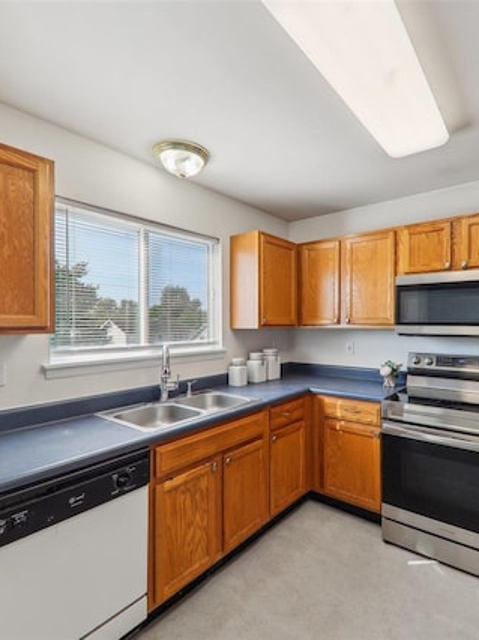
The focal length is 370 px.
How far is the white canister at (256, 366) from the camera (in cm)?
312.2
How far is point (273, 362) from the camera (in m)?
3.285
